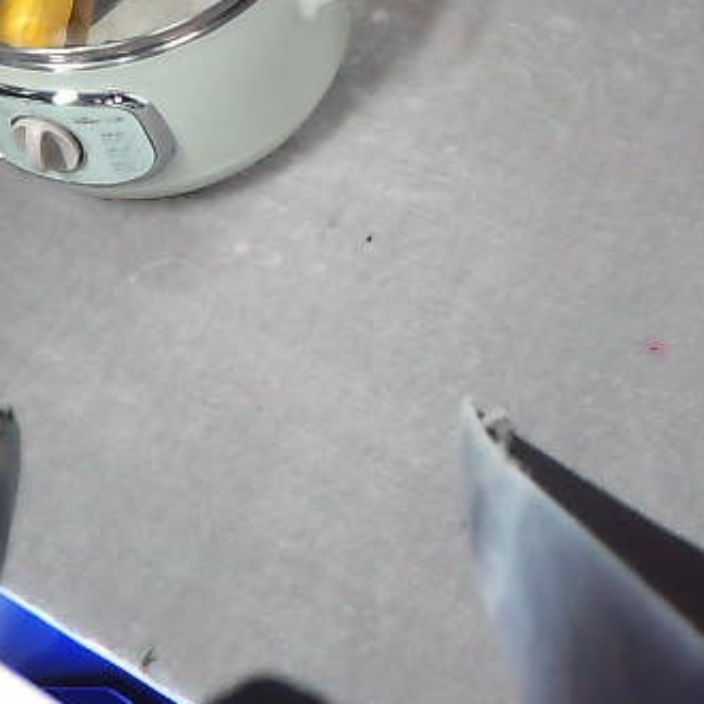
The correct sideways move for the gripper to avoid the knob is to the right.
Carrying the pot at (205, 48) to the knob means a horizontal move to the left in the frame.
